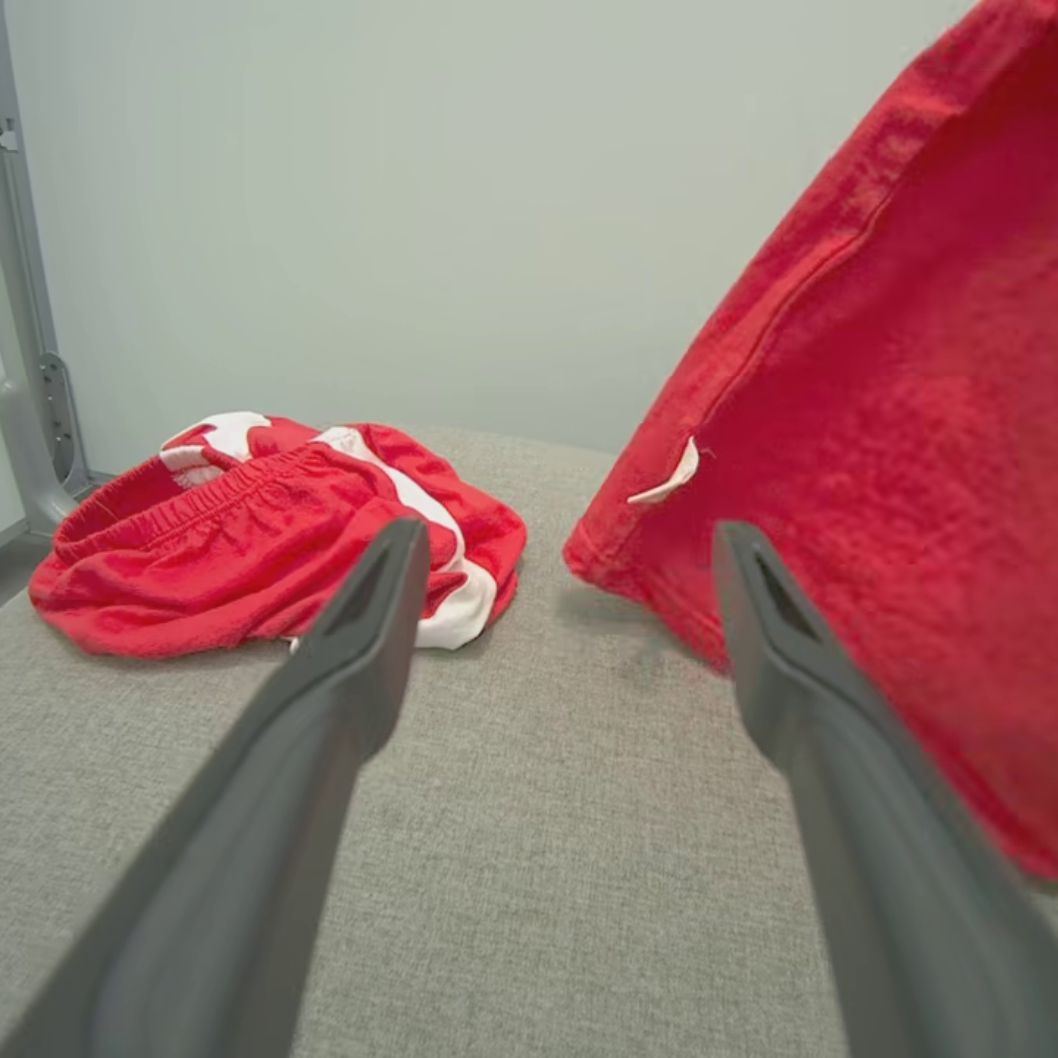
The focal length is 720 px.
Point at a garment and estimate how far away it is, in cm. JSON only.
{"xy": [204, 553], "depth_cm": 31.7}
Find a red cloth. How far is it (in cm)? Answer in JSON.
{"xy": [1035, 391], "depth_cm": 22.6}
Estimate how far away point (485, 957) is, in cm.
20.4
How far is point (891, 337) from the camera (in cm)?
24.8
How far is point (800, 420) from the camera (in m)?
0.27
